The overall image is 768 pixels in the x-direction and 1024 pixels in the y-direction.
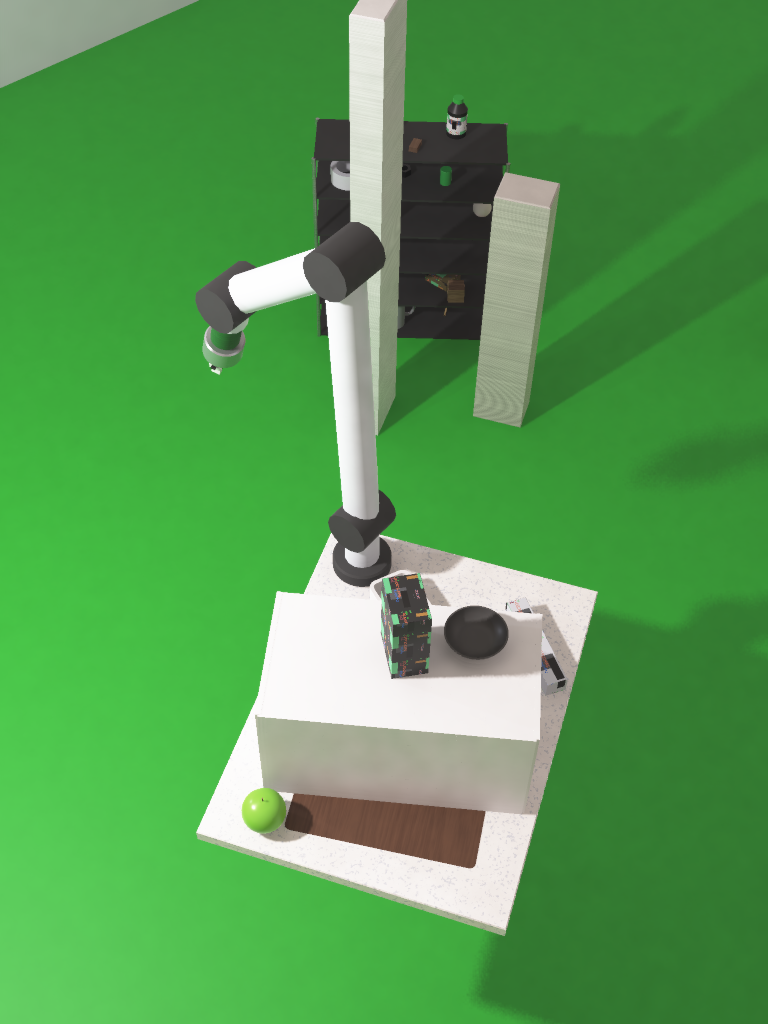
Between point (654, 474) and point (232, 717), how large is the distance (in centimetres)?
146.3

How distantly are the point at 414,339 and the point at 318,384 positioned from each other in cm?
37.2

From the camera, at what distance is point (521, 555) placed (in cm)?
369.7

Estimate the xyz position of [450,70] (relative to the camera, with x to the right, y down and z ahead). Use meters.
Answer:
(0.268, -1.782, 5.275)

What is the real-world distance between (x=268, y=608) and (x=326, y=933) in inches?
36.48

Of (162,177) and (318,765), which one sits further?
(162,177)

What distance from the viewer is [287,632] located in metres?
2.316

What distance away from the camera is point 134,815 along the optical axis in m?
3.170

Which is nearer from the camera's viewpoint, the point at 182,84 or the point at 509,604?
the point at 509,604

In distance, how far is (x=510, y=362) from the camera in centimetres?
382.1

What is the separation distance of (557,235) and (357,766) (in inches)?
109.86

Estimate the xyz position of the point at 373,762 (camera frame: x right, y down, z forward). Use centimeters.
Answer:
(-1.8, 43.9, 229.0)

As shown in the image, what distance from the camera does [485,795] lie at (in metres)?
2.344

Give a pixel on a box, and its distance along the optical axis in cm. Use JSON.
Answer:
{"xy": [405, 625], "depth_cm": 213.9}

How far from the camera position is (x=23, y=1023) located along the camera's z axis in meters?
2.851

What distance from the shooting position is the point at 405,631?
215.2 centimetres

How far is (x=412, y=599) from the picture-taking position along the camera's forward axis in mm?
2165
